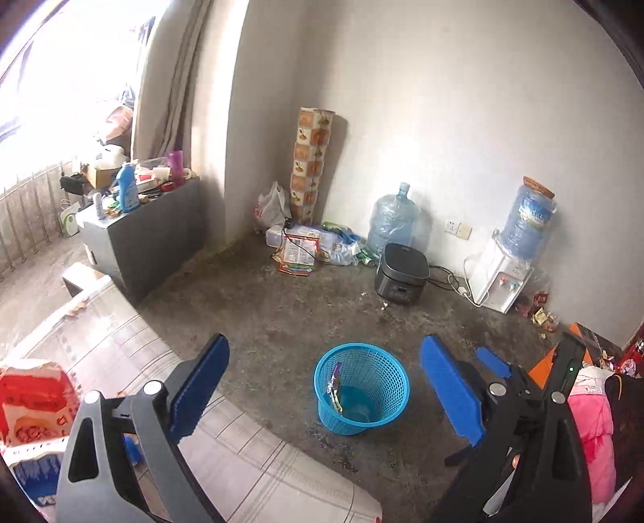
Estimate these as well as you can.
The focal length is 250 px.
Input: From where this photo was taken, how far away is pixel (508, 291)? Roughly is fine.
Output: 117 cm
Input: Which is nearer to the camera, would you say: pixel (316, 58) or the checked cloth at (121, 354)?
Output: the checked cloth at (121, 354)
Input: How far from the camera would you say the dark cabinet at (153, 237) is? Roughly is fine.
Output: 89 cm
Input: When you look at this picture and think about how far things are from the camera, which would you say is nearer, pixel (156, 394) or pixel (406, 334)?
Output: pixel (156, 394)
